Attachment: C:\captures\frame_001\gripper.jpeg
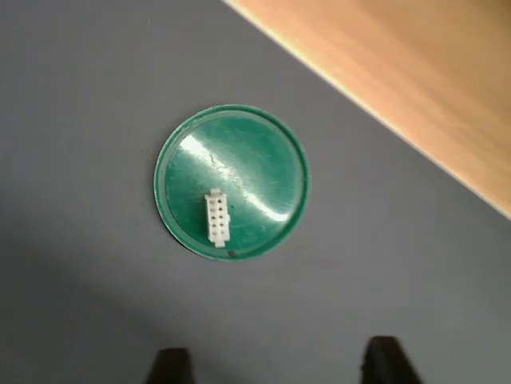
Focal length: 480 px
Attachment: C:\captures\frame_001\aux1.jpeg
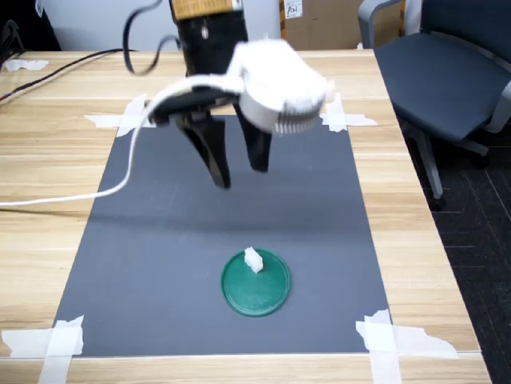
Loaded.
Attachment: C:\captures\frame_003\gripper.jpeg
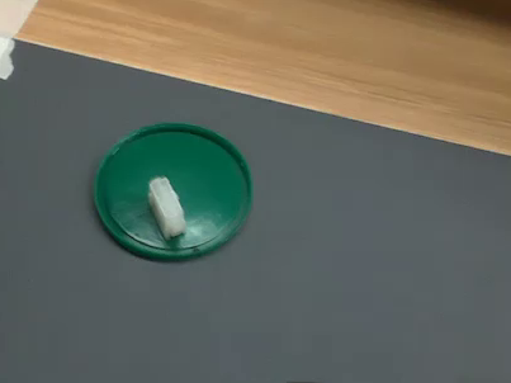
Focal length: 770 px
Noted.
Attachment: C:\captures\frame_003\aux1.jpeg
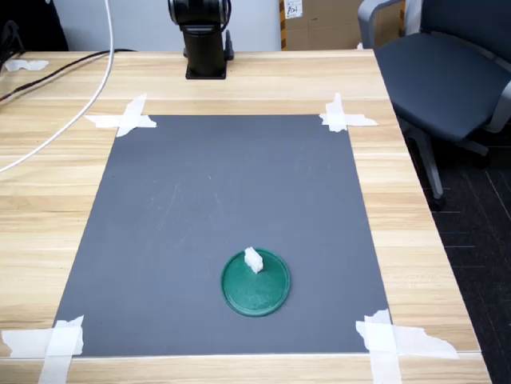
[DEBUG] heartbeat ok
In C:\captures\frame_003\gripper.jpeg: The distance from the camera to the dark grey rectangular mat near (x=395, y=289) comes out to 17 inches.
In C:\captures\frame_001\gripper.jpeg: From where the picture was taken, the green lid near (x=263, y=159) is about 11 inches away.
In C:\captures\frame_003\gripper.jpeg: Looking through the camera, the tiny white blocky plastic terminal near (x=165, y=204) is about 16 inches away.
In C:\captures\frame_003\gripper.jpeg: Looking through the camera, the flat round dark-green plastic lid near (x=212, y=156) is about 18 inches away.
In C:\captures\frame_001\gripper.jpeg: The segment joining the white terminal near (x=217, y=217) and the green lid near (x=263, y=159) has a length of 2 inches.
